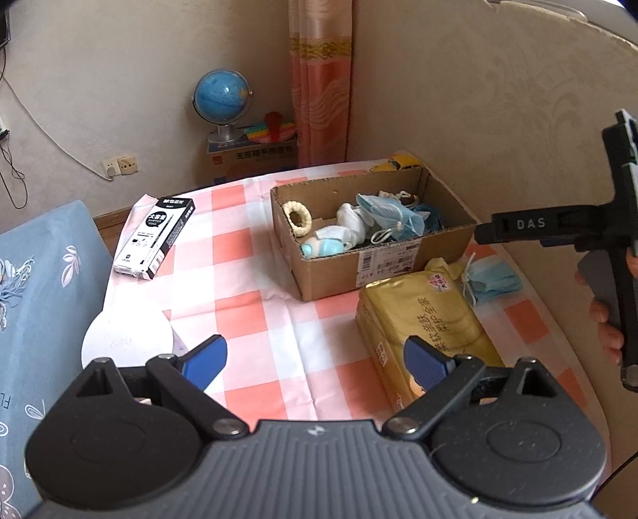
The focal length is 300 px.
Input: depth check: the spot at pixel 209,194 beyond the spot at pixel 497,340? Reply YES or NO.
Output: YES
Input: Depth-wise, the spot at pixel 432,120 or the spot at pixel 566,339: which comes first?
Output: the spot at pixel 566,339
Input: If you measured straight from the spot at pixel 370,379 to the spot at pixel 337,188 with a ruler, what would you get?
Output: 0.252 m
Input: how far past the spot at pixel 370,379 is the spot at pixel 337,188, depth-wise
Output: 0.122 m
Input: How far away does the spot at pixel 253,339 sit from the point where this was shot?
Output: 0.307 m
